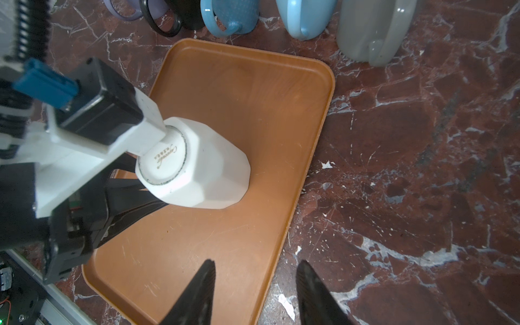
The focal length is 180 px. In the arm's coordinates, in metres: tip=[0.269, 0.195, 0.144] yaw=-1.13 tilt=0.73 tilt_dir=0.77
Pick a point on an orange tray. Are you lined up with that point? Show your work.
Orange tray: pixel (260, 95)
Spot straight below the gripper: (282, 234)
Error right in the picture ≈ -0.022 m
Error up in the picture ≈ 0.173 m
Picture right, in the arm's axes = (cos(yaw), sin(yaw)) = (cos(-1.13), sin(-1.13)) = (0.427, -0.904)
Picture up, in the arm's axes = (-sin(yaw), cos(yaw)) = (0.904, 0.427)
Move = error right × picture right + error up × picture up = -0.022 × (0.427, -0.904) + 0.173 × (0.904, 0.427) = (0.147, 0.094) m
New position = tip + move = (0.269, 0.195) + (0.147, 0.094) = (0.416, 0.289) m
Distance to move = √(0.147² + 0.094²) = 0.174 m
Lined up (within 0.02 m)? 0.174 ≥ 0.02, so no
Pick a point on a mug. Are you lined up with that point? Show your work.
Mug: pixel (237, 12)
Spot straight below the gripper: (282, 234)
Error right in the picture ≈ -0.042 m
Error up in the picture ≈ 0.267 m
Picture right, in the arm's axes = (cos(yaw), sin(yaw)) = (cos(-1.13), sin(-1.13)) = (0.427, -0.904)
Picture up, in the arm's axes = (-sin(yaw), cos(yaw)) = (0.904, 0.427)
Move = error right × picture right + error up × picture up = -0.042 × (0.427, -0.904) + 0.267 × (0.904, 0.427) = (0.223, 0.152) m
New position = tip + move = (0.269, 0.195) + (0.223, 0.152) = (0.492, 0.347) m
Distance to move = √(0.223² + 0.152²) = 0.270 m
Lined up (within 0.02 m)? 0.270 ≥ 0.02, so no
